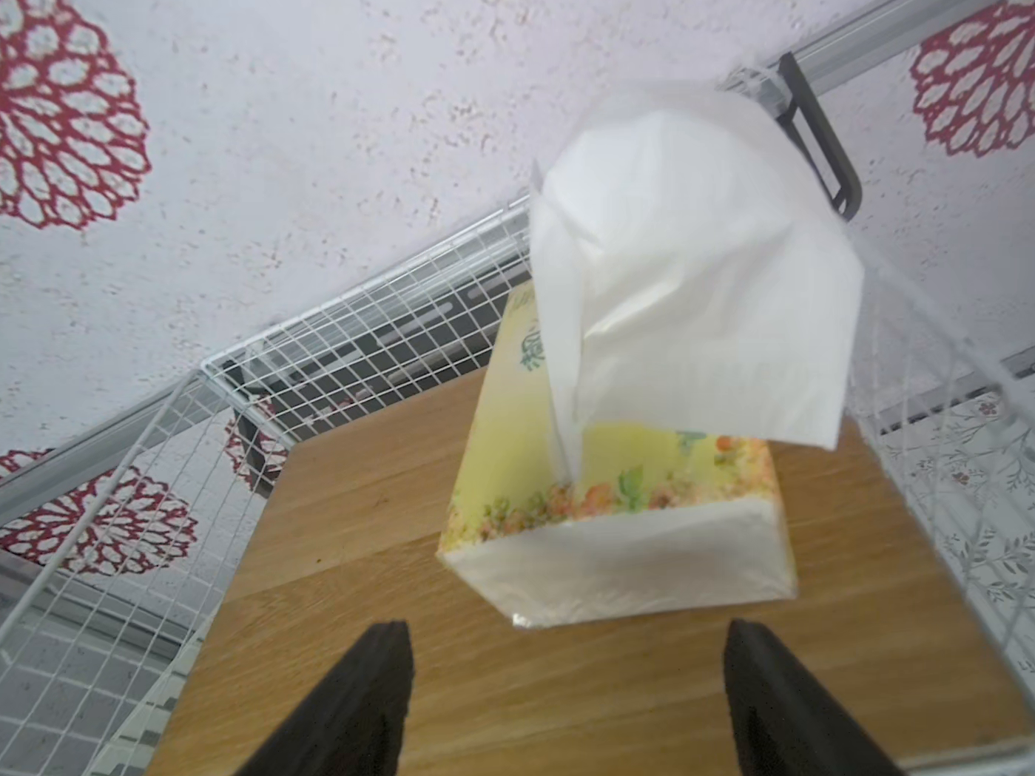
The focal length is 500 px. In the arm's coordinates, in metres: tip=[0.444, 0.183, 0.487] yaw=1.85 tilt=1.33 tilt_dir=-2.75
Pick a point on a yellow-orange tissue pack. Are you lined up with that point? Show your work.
Yellow-orange tissue pack: pixel (663, 532)
Where the gripper would land if it went straight down: (666, 742)
Gap right in the picture ≈ 0.017 m
Gap up in the picture ≈ 0.030 m
Picture right, in the arm's axes = (cos(yaw), sin(yaw)) = (cos(1.85), sin(1.85)) = (-0.276, 0.961)
Picture up, in the arm's axes = (-sin(yaw), cos(yaw)) = (-0.961, -0.276)
Move = gap right × picture right + gap up × picture up = 0.017 × (-0.276, 0.961) + 0.030 × (-0.961, -0.276) = (-0.034, 0.008) m
Target = tip + move = (0.444, 0.183) + (-0.034, 0.008) = (0.410, 0.191) m
Length of the move = √((-0.034)² + 0.008²) = 0.035 m
Lined up (within 0.02 m)? 0.035 ≥ 0.02, so no
